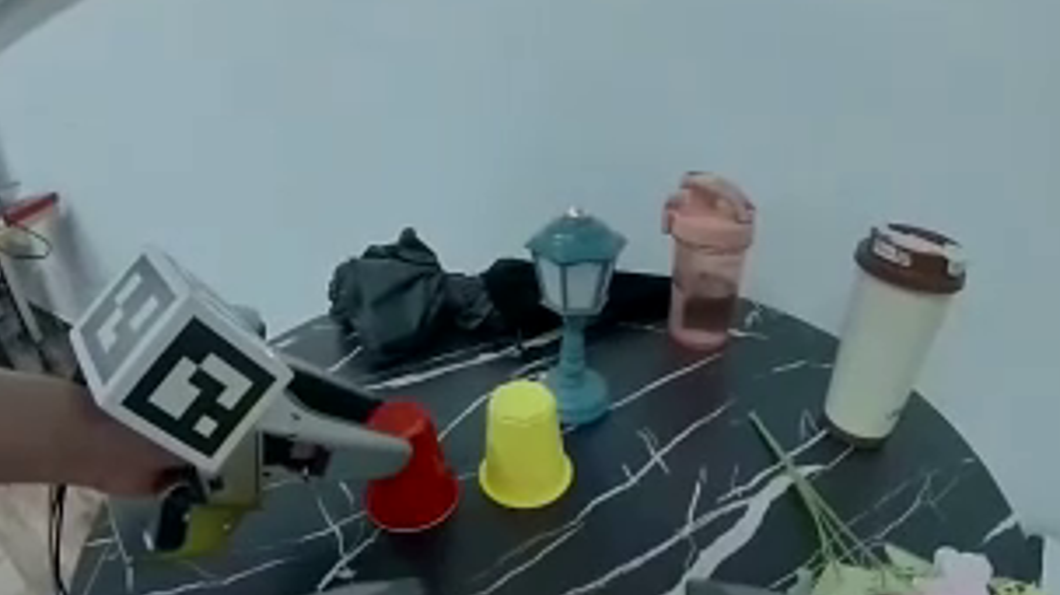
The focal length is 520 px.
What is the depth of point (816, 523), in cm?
36.7
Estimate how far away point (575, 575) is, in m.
0.339
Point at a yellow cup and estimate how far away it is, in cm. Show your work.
Location: (530, 467)
Edge pixels: (526, 383), (526, 505)
Span in pixels = 505 − 383 = 122 px
True span ≈ 9.4 cm
Depth = focal length × true span ÷ span in pixels = 520 × 9.4 ÷ 122 = 40.1 cm
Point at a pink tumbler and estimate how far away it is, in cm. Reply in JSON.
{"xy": [708, 218], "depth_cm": 52.4}
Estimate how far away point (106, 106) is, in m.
1.144
